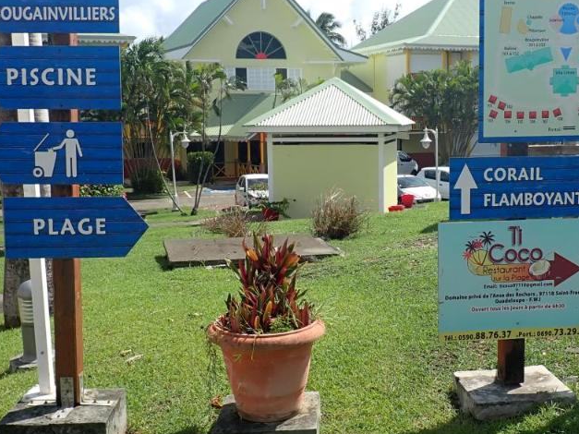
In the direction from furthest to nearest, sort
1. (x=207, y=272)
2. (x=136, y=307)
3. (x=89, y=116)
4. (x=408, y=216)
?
(x=89, y=116)
(x=408, y=216)
(x=207, y=272)
(x=136, y=307)

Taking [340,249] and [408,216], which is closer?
[340,249]

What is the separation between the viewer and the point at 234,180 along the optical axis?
132 ft

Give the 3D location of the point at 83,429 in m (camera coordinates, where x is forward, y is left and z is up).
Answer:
(4.58, 1.19, -1.23)

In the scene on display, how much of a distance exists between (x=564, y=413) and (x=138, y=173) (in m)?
31.4

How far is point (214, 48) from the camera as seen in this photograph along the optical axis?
39.3 metres

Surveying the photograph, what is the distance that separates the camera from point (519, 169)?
15.6 ft

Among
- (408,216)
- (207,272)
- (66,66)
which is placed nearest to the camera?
(66,66)

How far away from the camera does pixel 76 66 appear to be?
4397 mm

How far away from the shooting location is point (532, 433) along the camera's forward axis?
454 centimetres

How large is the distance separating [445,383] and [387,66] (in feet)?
128

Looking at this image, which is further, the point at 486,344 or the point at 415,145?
the point at 415,145

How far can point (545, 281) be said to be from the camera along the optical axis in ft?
16.0

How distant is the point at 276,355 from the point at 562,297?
6.20 ft

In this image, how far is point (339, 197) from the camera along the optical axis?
51.5ft

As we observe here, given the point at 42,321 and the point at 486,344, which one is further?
the point at 486,344

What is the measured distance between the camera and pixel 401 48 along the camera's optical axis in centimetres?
4108

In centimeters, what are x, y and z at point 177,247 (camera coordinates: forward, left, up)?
(1279, 181, -49)

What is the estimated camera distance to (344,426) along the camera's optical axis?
195 inches

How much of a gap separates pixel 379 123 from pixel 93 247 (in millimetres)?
15531

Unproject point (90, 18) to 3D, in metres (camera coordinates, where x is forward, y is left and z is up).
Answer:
(4.40, 1.10, 1.10)

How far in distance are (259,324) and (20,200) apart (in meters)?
1.54

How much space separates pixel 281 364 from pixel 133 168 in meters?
31.8
